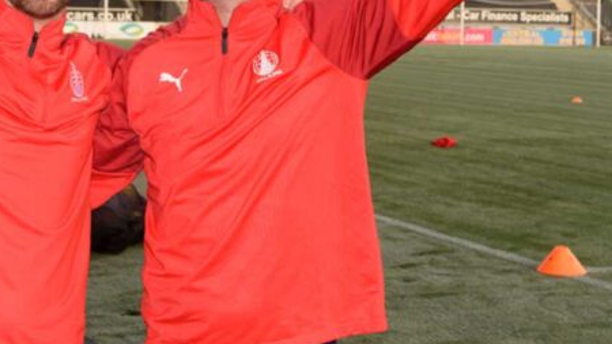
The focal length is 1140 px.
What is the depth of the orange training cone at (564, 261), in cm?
599.6
